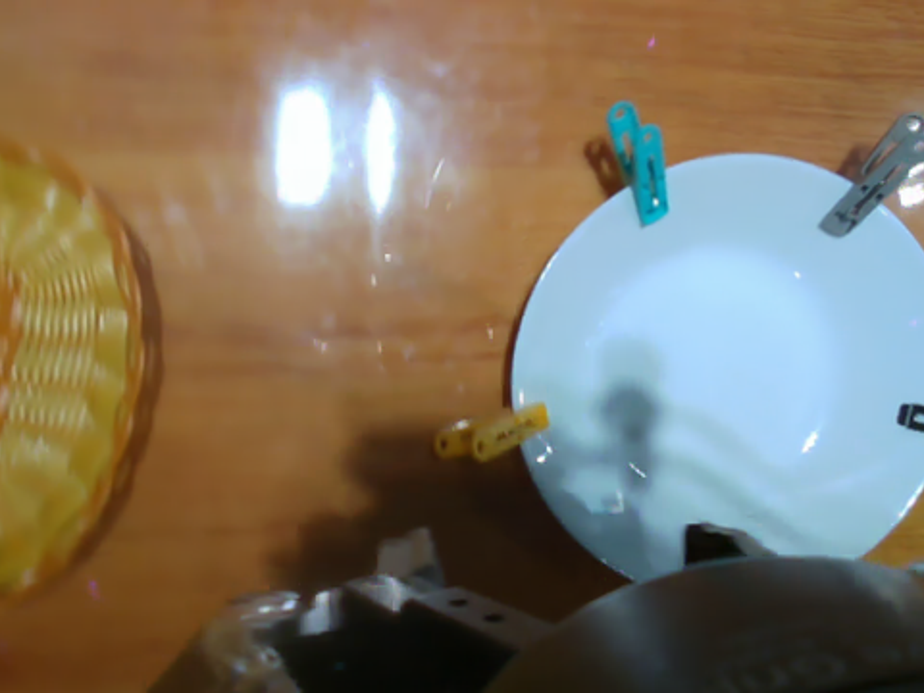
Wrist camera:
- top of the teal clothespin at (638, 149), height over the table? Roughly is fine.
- about 7 centimeters
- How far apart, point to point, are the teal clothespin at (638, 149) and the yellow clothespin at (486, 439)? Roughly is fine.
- about 13 centimeters
